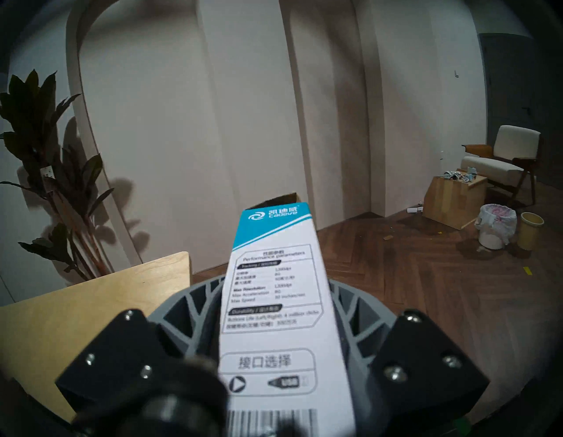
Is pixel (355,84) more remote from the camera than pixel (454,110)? No
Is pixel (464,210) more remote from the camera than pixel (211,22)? Yes
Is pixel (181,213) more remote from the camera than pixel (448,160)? No
